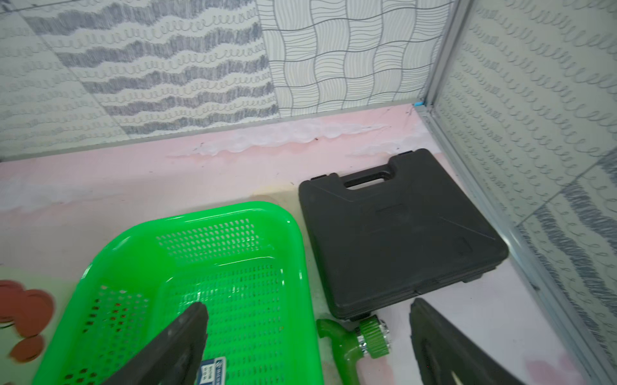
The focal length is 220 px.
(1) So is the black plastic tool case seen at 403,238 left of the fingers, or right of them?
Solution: From what I can see, right.
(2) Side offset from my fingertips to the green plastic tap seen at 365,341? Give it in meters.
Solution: For the green plastic tap seen at 365,341: 0.067 meters right.
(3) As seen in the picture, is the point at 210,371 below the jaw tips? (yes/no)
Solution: Yes.
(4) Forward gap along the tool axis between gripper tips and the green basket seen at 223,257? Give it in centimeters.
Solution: The green basket seen at 223,257: 19.4 centimeters.
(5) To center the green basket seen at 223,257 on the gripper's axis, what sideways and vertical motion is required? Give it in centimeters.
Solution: To center the green basket seen at 223,257 on the tool axis, the gripper moves 13.0 centimeters left and 15.4 centimeters down.
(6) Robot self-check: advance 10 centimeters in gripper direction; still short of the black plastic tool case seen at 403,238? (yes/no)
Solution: Yes
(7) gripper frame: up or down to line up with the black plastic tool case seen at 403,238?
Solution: In the end effector's frame, the vertical direction toward the black plastic tool case seen at 403,238 is down.
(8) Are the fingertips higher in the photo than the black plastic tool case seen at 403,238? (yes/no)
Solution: No.
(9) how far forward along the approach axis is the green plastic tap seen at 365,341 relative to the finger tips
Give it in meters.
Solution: 0.085 meters along the approach axis.
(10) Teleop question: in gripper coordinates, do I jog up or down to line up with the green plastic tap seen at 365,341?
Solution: In the gripper frame, the vertical direction toward the green plastic tap seen at 365,341 is down.
